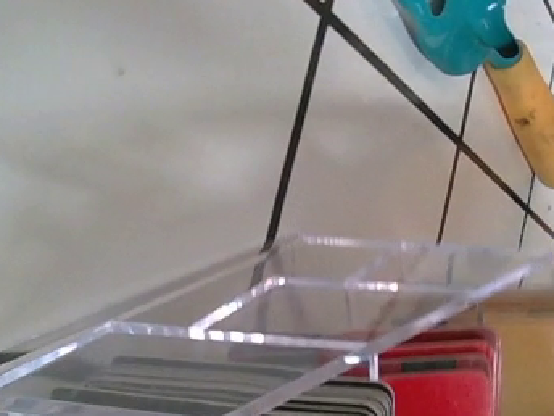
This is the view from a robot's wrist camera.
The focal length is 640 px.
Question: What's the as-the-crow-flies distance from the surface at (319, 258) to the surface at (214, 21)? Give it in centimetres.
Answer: around 7.2 centimetres

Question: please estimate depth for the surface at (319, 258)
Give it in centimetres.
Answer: around 18.1 centimetres

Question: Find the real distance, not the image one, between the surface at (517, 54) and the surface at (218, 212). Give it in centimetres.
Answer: around 16.0 centimetres

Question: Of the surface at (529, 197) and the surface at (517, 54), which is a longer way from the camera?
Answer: the surface at (529, 197)

